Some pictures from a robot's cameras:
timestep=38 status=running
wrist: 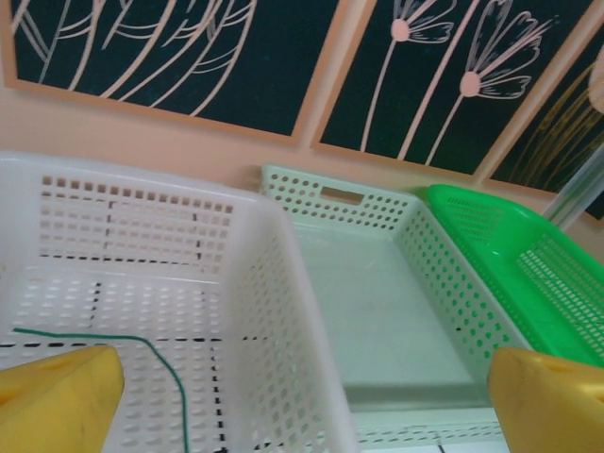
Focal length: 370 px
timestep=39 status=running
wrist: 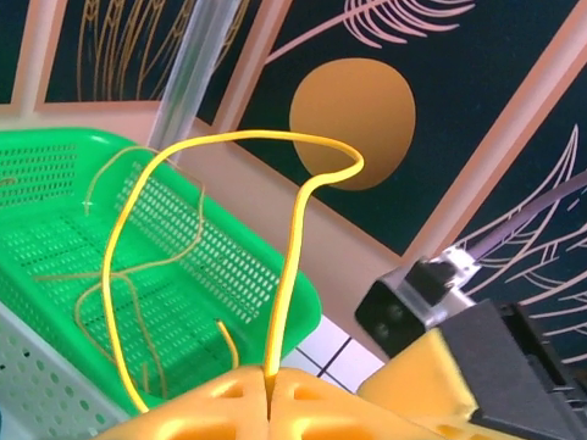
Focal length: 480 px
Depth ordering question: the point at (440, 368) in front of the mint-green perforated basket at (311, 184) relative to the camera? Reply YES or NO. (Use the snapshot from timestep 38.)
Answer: YES
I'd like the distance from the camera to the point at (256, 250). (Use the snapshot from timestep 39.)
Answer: Around 54.2 centimeters.
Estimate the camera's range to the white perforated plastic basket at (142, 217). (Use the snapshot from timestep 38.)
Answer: Around 34.9 centimeters.
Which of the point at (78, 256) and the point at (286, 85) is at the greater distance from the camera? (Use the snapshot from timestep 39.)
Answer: The point at (286, 85), I'd say.
